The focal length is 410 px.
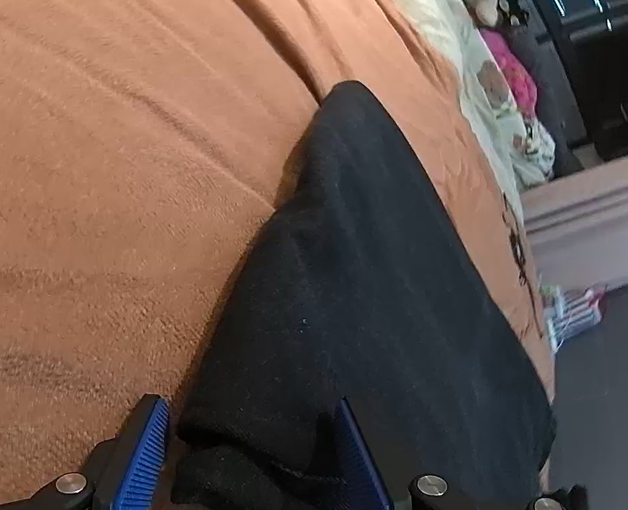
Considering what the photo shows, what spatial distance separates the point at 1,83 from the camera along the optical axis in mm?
94

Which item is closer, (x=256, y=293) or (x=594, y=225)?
(x=256, y=293)

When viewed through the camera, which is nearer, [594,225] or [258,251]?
[258,251]

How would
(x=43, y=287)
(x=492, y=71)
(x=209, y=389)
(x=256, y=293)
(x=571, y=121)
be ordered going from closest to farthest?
(x=43, y=287) → (x=209, y=389) → (x=256, y=293) → (x=492, y=71) → (x=571, y=121)

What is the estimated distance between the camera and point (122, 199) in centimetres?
12.3

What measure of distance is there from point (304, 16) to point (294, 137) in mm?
188

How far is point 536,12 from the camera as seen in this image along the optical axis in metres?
1.748

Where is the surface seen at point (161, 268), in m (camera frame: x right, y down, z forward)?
(-0.049, 0.004, 0.127)

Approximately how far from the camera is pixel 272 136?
8.31 inches

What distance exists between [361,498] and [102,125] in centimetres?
13.8

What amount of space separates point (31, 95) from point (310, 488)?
0.515 feet

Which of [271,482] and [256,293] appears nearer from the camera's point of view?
[271,482]

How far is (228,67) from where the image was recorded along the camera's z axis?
202mm

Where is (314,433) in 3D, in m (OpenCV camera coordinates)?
(0.001, 0.058, 0.126)

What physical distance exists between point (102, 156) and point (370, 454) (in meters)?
0.119

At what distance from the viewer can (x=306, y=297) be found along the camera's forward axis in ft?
0.502

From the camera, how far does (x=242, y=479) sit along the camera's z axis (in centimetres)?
10.4

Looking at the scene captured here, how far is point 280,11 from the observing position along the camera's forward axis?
11.61 inches

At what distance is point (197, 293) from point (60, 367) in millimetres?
56

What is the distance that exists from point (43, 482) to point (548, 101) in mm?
2042

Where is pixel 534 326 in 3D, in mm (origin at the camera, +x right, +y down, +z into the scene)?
(528, 151, 868)

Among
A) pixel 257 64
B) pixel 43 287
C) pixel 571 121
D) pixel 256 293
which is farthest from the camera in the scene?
pixel 571 121

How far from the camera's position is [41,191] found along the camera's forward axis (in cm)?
9.9
